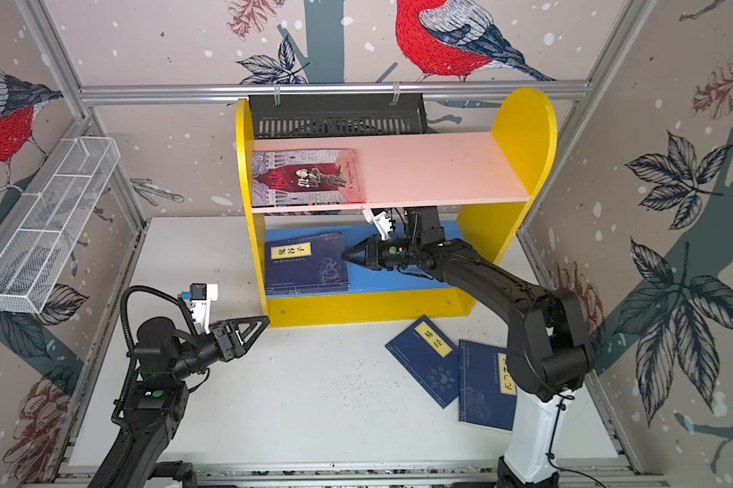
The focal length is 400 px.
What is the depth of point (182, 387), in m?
0.63
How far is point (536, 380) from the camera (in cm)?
52.2
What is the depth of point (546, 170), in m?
0.66
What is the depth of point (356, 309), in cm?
100.7
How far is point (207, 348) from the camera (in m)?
0.69
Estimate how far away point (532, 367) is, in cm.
52.5
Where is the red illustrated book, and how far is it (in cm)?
(317, 175), 72.4 cm
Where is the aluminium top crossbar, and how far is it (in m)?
(535, 90), 0.678 m
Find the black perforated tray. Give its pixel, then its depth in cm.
(377, 115), 95.7 cm
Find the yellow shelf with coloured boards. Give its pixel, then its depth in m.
(484, 186), 0.721 m
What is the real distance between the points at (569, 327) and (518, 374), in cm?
9.2
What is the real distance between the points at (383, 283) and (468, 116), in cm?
49.2
